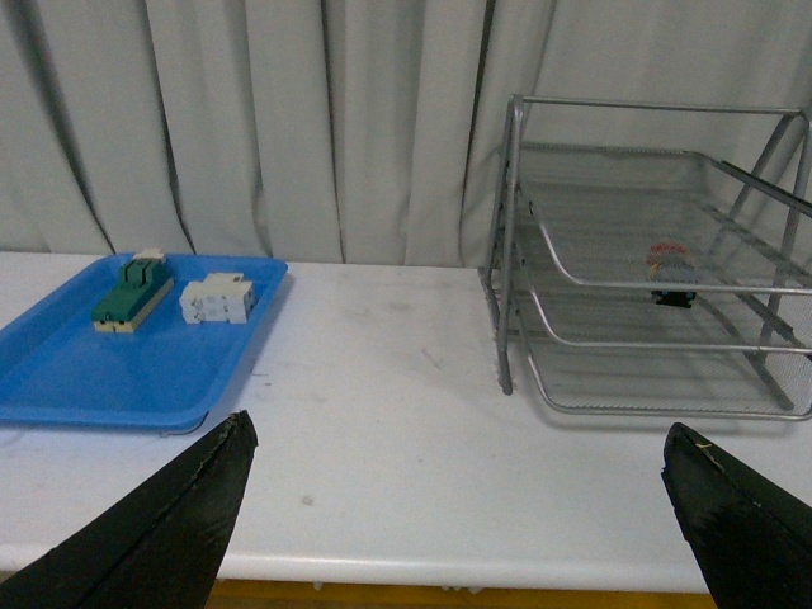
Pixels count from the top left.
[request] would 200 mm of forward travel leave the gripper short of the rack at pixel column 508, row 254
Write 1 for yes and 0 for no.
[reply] 1
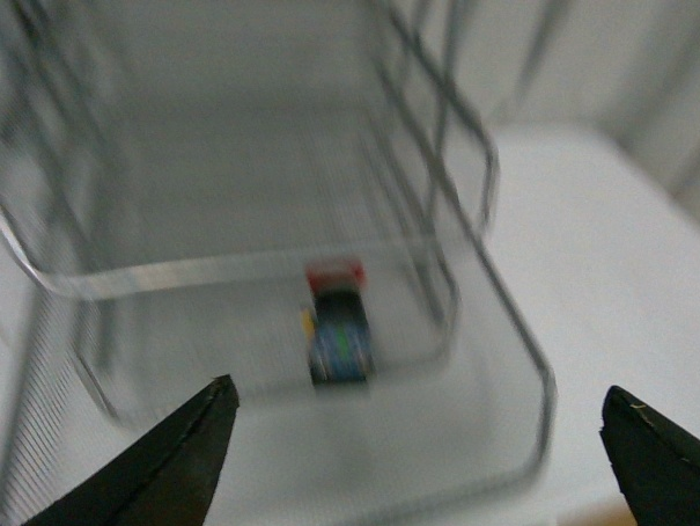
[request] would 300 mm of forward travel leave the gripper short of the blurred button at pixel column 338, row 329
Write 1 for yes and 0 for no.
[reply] 0
